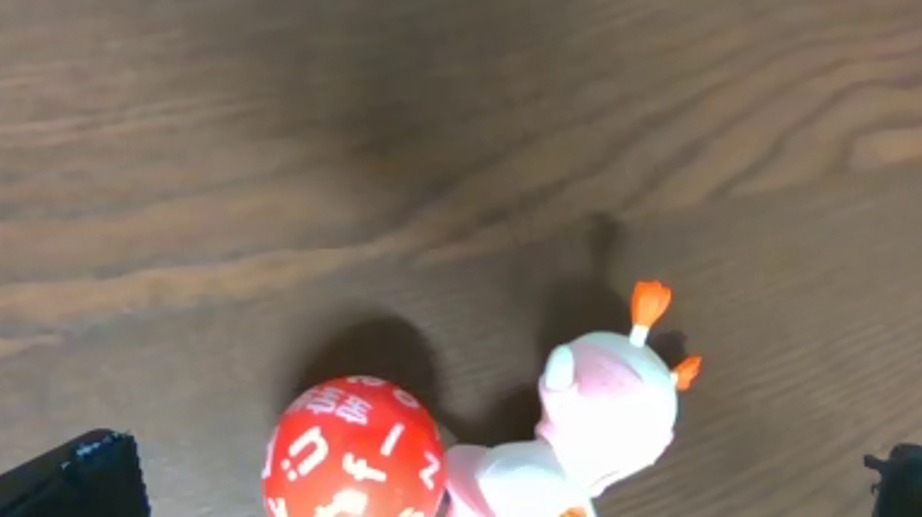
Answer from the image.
After rotating this photo by 180 degrees, is the pink toy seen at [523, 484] to the right or left of the red ball?
Left
In 'from the camera, the red ball is on the ___ of the pink toy', which option is incorrect, left or right?
Right
